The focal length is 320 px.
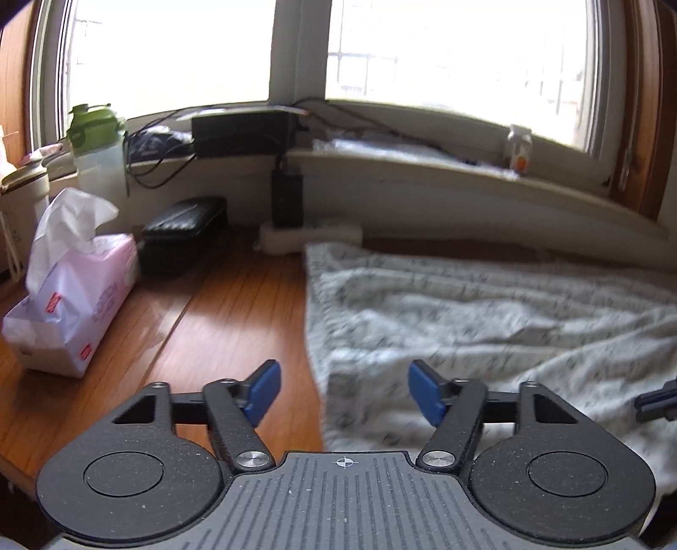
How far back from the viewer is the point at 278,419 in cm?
18.8

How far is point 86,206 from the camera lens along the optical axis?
0.714ft

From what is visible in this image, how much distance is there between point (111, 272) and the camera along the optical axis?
0.239m

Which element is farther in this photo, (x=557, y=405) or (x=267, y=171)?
(x=267, y=171)

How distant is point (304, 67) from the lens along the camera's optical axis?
1.352 feet

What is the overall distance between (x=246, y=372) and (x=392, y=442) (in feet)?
0.379

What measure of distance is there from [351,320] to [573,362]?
203 millimetres

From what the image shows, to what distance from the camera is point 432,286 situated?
0.296 meters

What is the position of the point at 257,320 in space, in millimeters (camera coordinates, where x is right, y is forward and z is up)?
(-76, 271, -27)

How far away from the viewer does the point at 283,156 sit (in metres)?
0.348

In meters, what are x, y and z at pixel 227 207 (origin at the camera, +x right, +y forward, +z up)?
(-0.157, 0.392, 0.110)

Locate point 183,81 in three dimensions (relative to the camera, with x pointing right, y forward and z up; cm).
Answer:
(-31.4, 45.9, 40.7)

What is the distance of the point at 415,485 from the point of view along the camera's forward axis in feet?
0.171

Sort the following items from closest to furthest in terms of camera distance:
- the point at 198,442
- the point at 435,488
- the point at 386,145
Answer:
the point at 435,488, the point at 198,442, the point at 386,145

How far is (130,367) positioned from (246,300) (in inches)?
5.08

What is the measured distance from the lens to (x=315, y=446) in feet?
0.570

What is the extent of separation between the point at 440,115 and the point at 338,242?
0.291 m

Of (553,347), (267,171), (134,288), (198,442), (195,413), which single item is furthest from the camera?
(267,171)

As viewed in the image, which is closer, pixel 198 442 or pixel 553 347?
pixel 198 442

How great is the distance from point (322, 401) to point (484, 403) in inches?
5.48

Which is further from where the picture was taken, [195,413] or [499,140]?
[499,140]

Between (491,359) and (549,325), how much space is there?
0.306 ft

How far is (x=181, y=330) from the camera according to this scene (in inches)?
9.83
